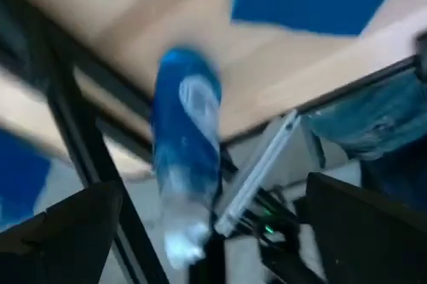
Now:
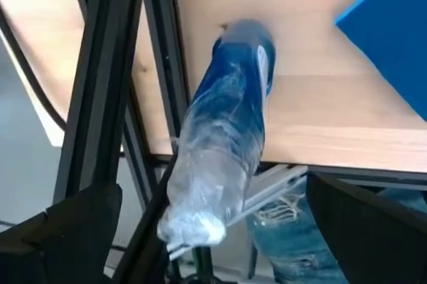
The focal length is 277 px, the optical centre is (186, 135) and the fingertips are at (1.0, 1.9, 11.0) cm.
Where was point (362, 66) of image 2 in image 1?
[276, 29]
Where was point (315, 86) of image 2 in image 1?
[257, 57]
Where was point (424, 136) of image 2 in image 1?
[368, 43]
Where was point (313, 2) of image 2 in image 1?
[210, 9]
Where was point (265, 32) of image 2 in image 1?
[189, 53]
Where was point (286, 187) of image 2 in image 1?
[286, 134]
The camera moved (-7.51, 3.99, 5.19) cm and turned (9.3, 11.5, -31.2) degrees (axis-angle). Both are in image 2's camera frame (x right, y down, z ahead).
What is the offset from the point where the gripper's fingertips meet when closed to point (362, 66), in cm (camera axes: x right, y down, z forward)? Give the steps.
Same point in image 1: (276, 29)
Lens distortion: small
Without the rotation = (276, 29) rotated by (-9.3, -11.5, 31.2) degrees = (244, 122)
Shift in x = 244 - 362 = -118 px
Pixels from centre = 244 - 186 = 58 px
Depth = (focal length · move right - pixels from centre · move ahead) / shift = (277 · (-7.51) - 58 · 5.19) / (-118) = (-2080.27 - 301.02) / (-118) = -2381.29 / (-118) = 20.2 cm
Right of the camera ≈ 13.0 cm
Down from the camera ≈ -5.1 cm
From the fingertips = (right, down, depth) - fingertips = (13.0, -5.1, 20.2) - (1.0, 1.9, 11.0) = (12.0, -7.0, 9.2) cm
Is that point where the fingertips would close? no
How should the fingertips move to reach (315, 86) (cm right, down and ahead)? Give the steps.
Same point in image 1: (257, 57)
Lens distortion: small
Without the rotation = (257, 57) rotated by (-9.3, -11.5, 31.2) degrees = (218, 134)
Shift in x = 218 - 315 = -97 px
Pixels from centre = 218 - 186 = 32 px
Depth = (focal length · move right - pixels from centre · move ahead) / shift = (277 · (-7.51) - 32 · 5.19) / (-97) = (-2080.27 - 166.08) / (-97) = -2246.35 / (-97) = 23.2 cm
Right of the camera = (x - centre x) · depth / focal length = (315 - 186) · 23.2 / 277 = 10.8 cm
Down from the camera = (y - centre y) · depth / focal length = (86 - 135) · 23.2 / 277 = -4.1 cm
From the fingertips = (right, down, depth) - fingertips = (10.8, -4.1, 23.2) - (1.0, 1.9, 11.0) = (9.8, -6.0, 12.2) cm
Is that point where the fingertips would close? no
